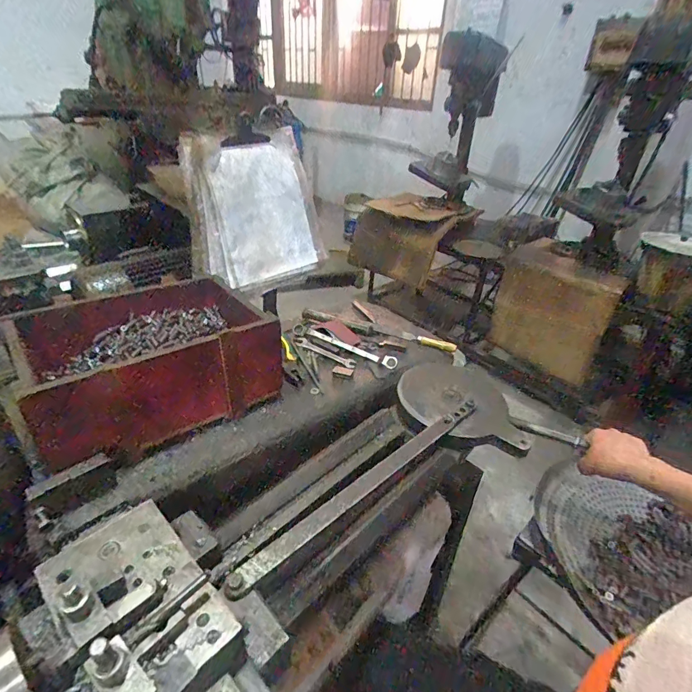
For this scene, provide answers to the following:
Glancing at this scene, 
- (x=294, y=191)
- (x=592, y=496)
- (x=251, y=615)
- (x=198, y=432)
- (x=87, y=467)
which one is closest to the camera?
(x=251, y=615)

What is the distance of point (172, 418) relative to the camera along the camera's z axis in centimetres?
64.6

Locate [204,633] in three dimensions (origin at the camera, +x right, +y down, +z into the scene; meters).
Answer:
(-0.120, 0.244, 0.348)

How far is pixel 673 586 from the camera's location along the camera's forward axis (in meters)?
0.61

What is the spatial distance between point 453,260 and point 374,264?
305mm

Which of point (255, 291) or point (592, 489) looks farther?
point (255, 291)

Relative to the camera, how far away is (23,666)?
0.28m

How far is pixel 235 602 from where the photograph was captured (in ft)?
1.37

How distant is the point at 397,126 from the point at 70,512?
76.3cm

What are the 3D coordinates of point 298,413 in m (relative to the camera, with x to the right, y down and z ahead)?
(-0.084, 0.118, 0.718)

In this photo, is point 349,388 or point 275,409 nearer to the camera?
point 275,409

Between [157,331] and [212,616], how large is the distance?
47.3 cm

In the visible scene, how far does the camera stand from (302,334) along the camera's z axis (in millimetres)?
912

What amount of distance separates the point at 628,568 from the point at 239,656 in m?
0.60

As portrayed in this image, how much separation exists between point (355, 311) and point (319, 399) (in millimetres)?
325

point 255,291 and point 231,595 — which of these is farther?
point 255,291

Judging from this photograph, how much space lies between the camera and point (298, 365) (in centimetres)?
82.1

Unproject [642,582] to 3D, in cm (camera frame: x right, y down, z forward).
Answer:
(44.5, 35.5, 61.4)

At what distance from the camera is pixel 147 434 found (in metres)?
0.62

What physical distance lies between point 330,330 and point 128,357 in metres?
0.42

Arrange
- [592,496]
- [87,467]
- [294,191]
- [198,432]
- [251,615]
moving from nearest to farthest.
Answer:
1. [251,615]
2. [87,467]
3. [198,432]
4. [592,496]
5. [294,191]

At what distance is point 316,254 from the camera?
1.00m

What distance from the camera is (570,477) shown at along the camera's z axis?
0.79 metres
